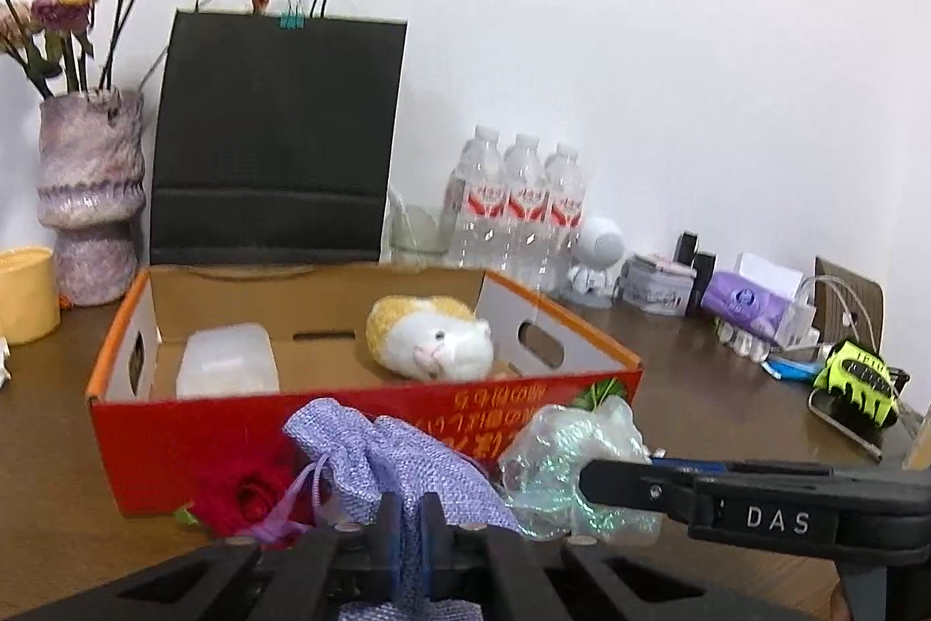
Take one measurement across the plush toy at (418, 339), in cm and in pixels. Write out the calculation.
Actual span ≈ 10.0 cm
Endpoints: (366, 339), (491, 339)
Span in pixels = 491 - 366 = 125 px
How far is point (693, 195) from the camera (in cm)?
75.2
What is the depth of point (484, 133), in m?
0.59
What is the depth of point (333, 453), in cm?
17.9
